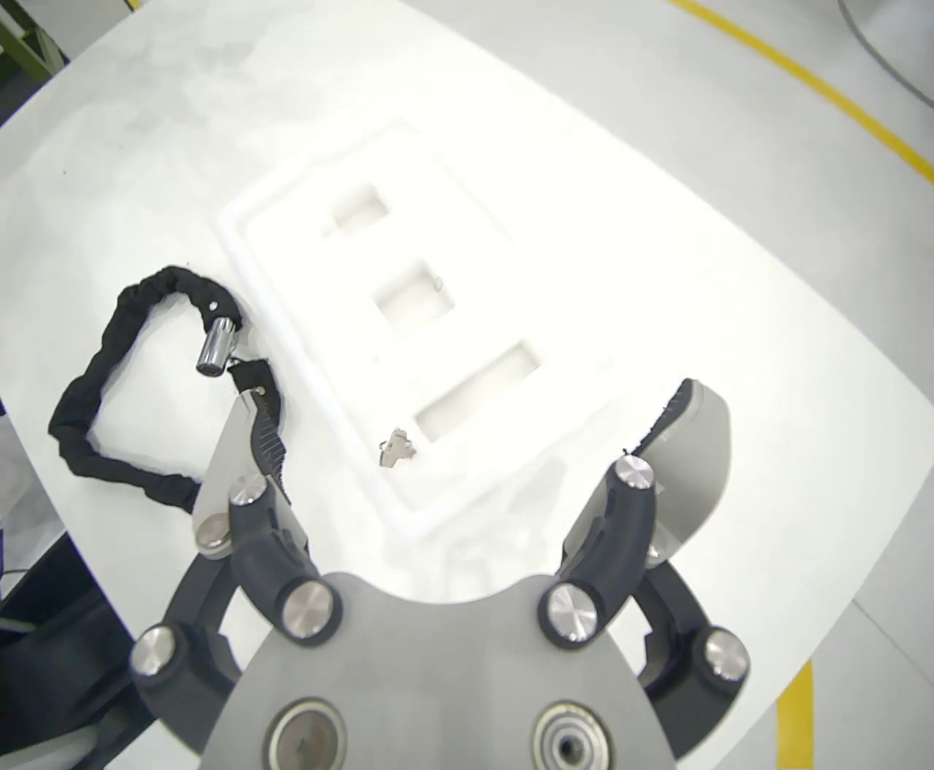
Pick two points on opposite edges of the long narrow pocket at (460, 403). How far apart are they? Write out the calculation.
True size ~ 9.5 cm
Endpoints: (422, 431), (531, 353)
Size in pixels = sqrt((531 - 422)**2 + (431 - 353)**2) = 134 px
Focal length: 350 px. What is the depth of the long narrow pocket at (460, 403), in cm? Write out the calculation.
Depth = focal length * true size / size in pixels = 350 * 9.5 / 134 = 24.8 cm
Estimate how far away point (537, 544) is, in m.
0.26
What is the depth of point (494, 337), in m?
0.26
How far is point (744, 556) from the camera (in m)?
0.24
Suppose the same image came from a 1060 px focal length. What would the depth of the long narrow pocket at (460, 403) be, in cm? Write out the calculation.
Depth = focal length * true size / size in pixels = 1060 * 9.5 / 134 = 75.1 cm
